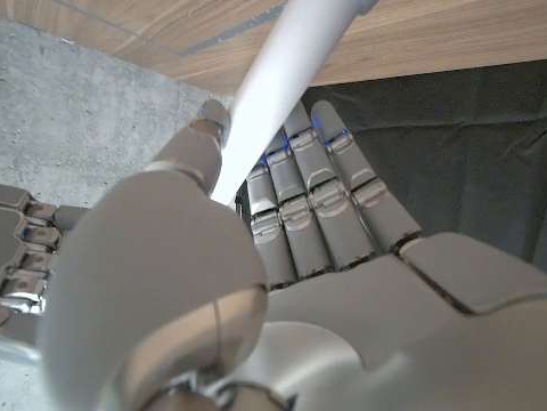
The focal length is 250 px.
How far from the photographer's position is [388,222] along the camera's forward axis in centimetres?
9.6

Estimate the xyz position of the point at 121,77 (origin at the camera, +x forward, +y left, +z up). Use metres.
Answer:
(0.702, 0.404, 0.314)

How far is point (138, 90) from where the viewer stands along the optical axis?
28.87 inches

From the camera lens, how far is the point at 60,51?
2.033 feet

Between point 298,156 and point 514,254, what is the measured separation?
0.415 m

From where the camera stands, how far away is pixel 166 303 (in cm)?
4.7

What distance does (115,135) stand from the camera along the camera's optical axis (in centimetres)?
71.8

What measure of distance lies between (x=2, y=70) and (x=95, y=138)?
0.623 feet

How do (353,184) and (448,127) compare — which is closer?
(353,184)

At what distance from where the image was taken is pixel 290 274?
0.108 meters

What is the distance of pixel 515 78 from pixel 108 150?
0.871 m

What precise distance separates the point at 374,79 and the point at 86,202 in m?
0.763

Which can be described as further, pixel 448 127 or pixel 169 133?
pixel 169 133

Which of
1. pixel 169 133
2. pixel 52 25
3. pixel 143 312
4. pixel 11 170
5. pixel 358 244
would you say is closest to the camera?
pixel 143 312

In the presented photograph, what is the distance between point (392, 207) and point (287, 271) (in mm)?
49

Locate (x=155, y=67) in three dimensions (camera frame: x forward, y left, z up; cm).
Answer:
(71.0, 31.8, 34.2)

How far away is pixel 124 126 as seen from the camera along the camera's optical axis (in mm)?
727

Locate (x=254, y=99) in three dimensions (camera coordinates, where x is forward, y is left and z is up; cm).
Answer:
(11.0, 0.8, 4.1)

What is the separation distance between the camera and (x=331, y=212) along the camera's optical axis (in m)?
0.106

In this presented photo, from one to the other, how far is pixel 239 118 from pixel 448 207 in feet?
1.417

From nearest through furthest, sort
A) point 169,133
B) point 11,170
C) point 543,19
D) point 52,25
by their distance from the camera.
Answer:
1. point 543,19
2. point 52,25
3. point 11,170
4. point 169,133

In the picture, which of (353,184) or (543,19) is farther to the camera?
(543,19)

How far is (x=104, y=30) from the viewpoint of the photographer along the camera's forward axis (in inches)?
20.46
